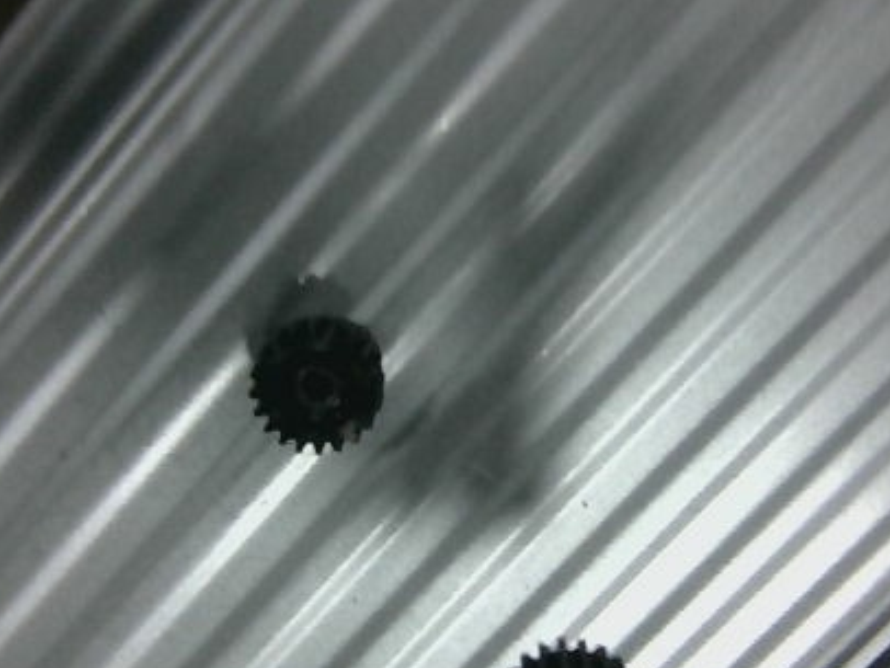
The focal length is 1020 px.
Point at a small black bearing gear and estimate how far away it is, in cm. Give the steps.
Pixel: (318, 375)
Edge pixels: (317, 316), (317, 450)
Size in pixels = 450 - 316 = 134 px
Actual size ~ 2.2 cm
Distance from the camera = focal length * actual size / size in pixels = 1020 * 2.2 / 134 = 16.7 cm
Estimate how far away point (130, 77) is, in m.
0.158
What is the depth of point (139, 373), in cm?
17.1
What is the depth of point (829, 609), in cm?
19.7
